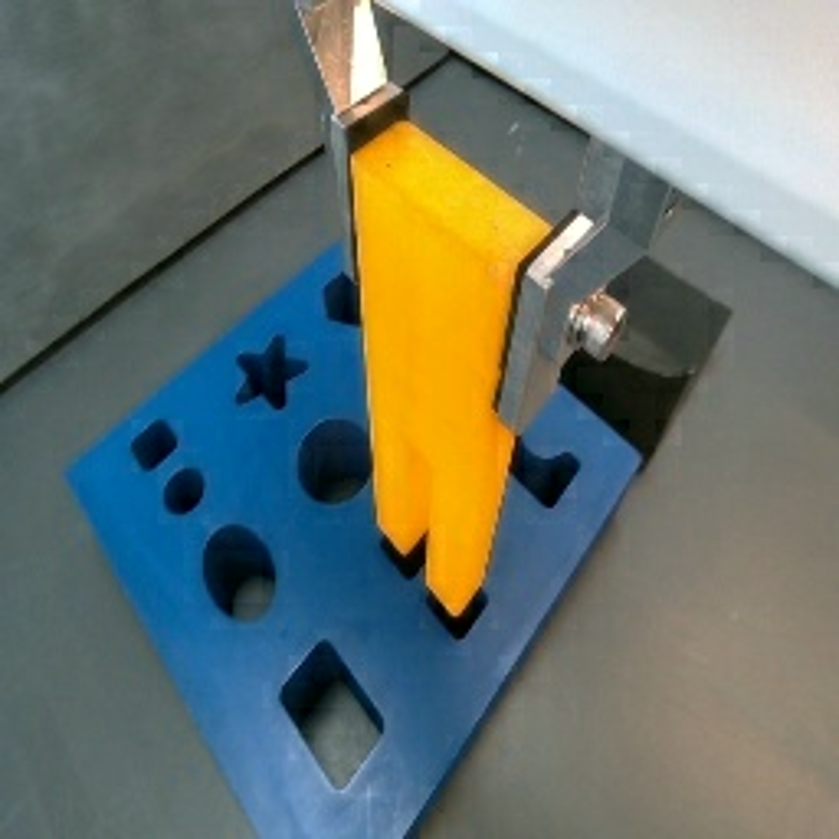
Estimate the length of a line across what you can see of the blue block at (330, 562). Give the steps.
Real size ≈ 23.8 cm
Endpoints: (116, 429), (509, 673)
Size in pixels = sqrt((509 - 116)^2 + (673 - 429)^2) = 463 px
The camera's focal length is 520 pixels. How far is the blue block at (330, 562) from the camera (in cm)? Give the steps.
Depth = focal length * real size / size in pixels = 520 * 23.8 / 463 = 26.7 cm
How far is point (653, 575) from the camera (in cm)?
29.9
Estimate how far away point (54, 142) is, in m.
0.383
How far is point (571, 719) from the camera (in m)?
0.265
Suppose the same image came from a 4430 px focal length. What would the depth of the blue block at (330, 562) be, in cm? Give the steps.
Depth = focal length * real size / size in pixels = 4430 * 23.8 / 463 = 227.7 cm
